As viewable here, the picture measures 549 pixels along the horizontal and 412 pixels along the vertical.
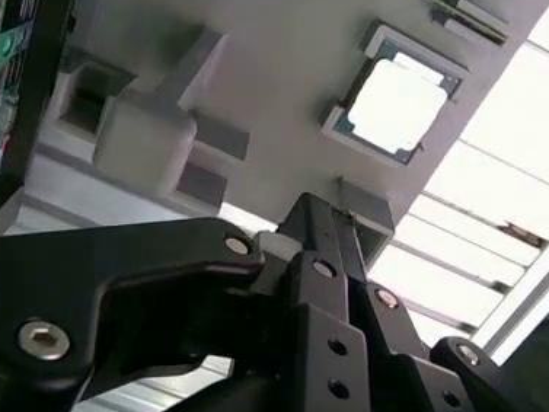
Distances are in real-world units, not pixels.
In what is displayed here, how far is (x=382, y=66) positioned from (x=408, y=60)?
14 mm

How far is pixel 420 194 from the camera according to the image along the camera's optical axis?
35.5cm

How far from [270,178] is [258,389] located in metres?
0.273

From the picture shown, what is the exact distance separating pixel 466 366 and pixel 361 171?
0.246 metres

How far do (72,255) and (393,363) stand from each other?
5.7 centimetres

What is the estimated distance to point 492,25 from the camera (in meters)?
0.286

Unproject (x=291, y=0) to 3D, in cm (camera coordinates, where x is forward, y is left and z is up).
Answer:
(30.8, -0.9, 10.6)

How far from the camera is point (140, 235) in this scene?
0.102 metres

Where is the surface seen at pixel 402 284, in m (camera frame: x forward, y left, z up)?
(0.391, -0.088, -0.054)

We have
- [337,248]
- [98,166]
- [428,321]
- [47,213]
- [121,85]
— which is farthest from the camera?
[428,321]

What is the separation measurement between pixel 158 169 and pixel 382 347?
11.9 centimetres

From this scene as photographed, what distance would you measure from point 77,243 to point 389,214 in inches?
10.55

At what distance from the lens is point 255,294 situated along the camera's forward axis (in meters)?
0.110

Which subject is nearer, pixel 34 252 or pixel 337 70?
pixel 34 252

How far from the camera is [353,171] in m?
0.348

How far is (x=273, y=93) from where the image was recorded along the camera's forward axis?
0.329m

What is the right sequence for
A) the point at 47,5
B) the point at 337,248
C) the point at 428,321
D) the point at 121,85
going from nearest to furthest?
the point at 337,248 → the point at 47,5 → the point at 121,85 → the point at 428,321

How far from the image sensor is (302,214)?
0.508ft

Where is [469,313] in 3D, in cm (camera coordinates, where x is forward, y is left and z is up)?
(40.0, -13.8, -7.6)

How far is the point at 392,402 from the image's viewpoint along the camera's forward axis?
0.096 meters

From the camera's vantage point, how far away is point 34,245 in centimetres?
8.6

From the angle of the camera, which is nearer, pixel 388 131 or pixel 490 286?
pixel 388 131

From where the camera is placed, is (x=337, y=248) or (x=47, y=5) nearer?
(x=337, y=248)
